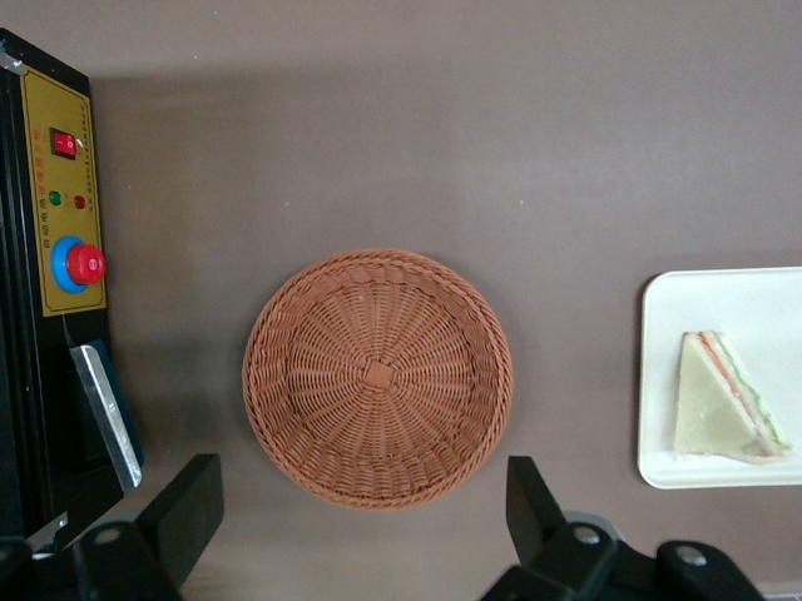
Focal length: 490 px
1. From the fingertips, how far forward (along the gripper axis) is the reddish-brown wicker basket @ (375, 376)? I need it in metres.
Roughly 0.39 metres.
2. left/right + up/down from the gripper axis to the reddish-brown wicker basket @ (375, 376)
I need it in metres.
0.02 metres to the left, 0.09 metres down.
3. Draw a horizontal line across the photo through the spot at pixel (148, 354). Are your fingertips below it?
Yes.
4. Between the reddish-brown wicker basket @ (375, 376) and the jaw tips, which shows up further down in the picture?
The jaw tips.
